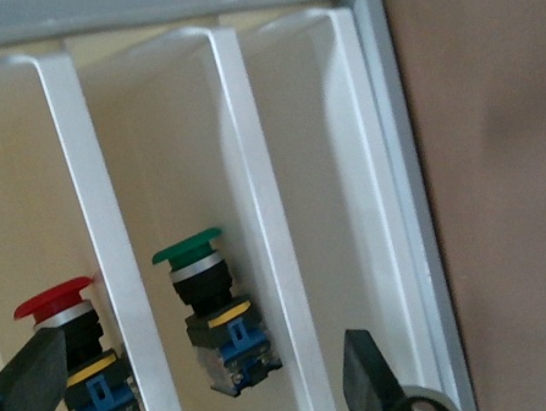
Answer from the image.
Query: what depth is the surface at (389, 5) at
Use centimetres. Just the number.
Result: 22.6
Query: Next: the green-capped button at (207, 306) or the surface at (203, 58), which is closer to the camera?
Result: surface at (203, 58)
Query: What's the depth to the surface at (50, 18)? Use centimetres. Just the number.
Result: 14.2
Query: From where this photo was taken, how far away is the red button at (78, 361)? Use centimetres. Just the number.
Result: 21.6
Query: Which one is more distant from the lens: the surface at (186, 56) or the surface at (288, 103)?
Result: surface at (288, 103)
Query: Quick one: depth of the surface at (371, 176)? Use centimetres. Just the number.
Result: 23.5
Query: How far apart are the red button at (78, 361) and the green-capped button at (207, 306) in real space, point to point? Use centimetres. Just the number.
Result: 6.5
